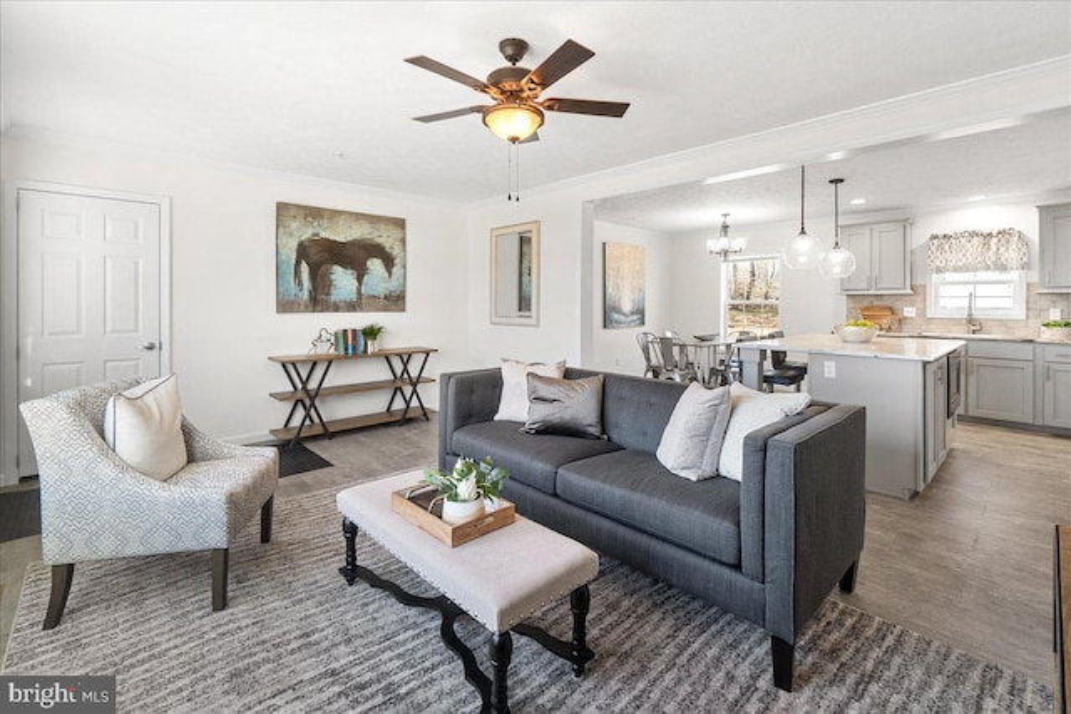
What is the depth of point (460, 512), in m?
1.962
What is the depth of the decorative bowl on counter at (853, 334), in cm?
446.9
